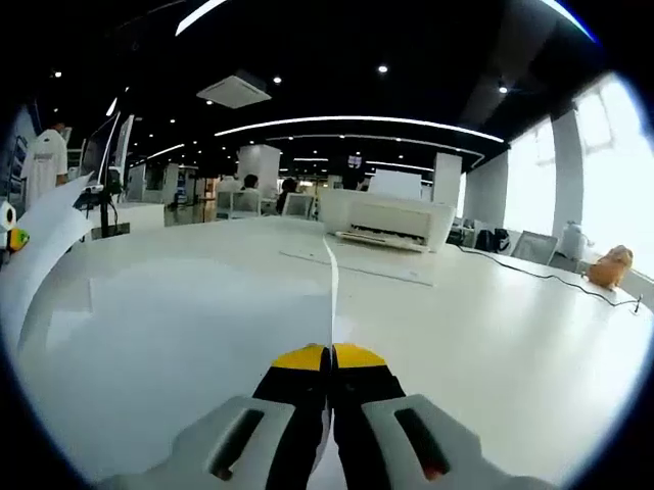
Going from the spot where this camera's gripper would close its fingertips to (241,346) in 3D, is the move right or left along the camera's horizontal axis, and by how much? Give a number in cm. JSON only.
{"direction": "left", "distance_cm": 7.7}

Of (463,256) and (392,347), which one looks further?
(463,256)

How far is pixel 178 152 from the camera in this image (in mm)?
4265

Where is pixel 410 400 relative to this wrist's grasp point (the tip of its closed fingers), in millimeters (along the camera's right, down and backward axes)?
(17, -4, 72)

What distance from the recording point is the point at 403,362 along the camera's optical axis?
0.14m

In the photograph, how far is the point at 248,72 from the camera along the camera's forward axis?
2.17 m

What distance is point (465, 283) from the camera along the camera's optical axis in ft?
1.13

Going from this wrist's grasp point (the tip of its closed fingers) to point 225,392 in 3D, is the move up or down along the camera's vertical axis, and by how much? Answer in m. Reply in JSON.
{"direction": "down", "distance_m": 0.031}

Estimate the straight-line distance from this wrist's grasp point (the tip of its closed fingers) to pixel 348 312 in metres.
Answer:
0.09

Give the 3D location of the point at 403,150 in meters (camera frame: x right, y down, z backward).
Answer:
(2.109, -2.728, -5.310)

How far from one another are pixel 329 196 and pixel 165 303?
0.57 meters

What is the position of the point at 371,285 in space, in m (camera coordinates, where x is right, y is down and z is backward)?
(0.064, 0.054, -0.307)

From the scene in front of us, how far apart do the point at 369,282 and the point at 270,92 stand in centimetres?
364.4

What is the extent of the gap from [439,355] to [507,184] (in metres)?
4.84

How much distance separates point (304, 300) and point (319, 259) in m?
0.17

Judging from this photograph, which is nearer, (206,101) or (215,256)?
(215,256)

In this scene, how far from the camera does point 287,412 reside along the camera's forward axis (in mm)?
49

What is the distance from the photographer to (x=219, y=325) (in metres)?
0.16

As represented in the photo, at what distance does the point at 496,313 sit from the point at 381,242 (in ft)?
1.22

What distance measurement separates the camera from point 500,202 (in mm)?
3391

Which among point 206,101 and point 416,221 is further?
point 206,101

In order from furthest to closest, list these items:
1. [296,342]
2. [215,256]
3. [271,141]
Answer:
[271,141]
[215,256]
[296,342]

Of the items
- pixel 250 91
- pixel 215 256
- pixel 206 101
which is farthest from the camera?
pixel 206 101

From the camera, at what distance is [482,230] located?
1.97 meters

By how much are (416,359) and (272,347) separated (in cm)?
11.5

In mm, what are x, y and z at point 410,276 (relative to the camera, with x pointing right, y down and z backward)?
(146, 49, -359)

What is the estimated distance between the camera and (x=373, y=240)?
576 mm
